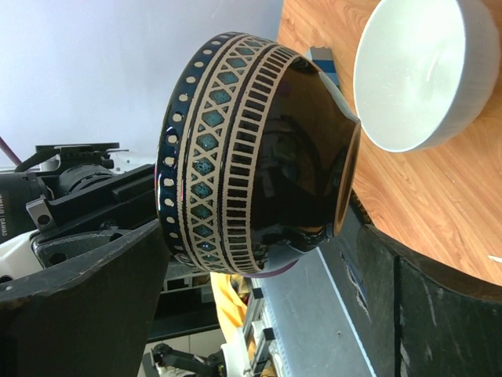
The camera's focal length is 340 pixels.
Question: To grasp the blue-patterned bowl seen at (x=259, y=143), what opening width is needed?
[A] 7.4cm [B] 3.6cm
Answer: A

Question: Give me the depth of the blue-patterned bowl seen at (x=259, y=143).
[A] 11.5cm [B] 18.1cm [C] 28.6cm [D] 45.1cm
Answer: A

